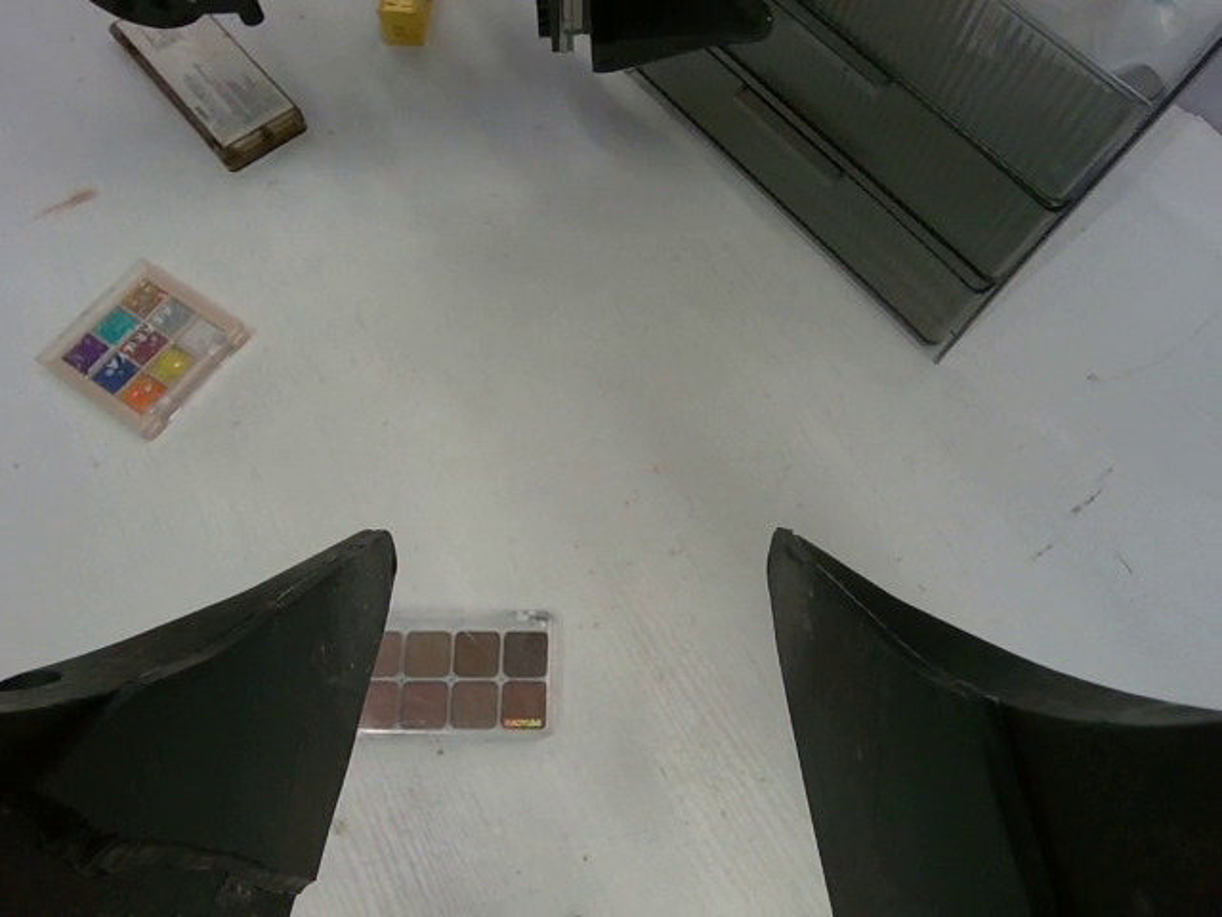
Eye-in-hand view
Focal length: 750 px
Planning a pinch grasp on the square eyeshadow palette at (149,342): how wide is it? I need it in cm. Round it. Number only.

7

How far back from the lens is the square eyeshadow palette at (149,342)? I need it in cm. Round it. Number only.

37

